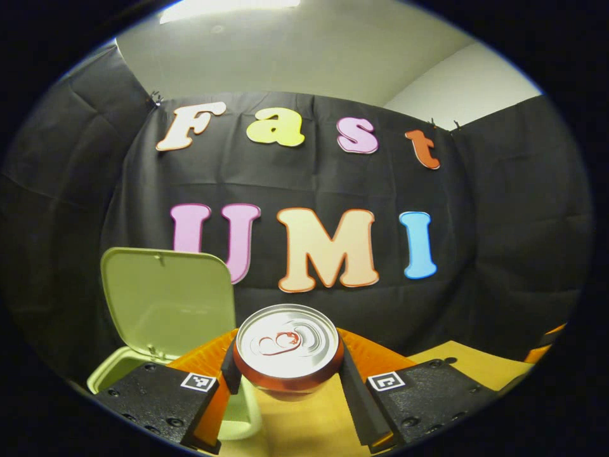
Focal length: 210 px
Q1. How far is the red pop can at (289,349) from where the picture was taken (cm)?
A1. About 9.6 cm.

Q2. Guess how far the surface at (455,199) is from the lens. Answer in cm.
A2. Roughly 68.5 cm from the viewpoint.

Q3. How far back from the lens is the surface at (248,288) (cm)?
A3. Roughly 53.0 cm from the viewpoint.

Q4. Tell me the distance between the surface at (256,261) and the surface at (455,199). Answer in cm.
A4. Around 84.6 cm.

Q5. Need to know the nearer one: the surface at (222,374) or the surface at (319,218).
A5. The surface at (222,374) is the nearer one.

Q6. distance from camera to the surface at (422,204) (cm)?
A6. 66.2 cm, roughly.

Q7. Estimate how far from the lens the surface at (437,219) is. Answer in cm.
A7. Estimated at 66.1 cm.

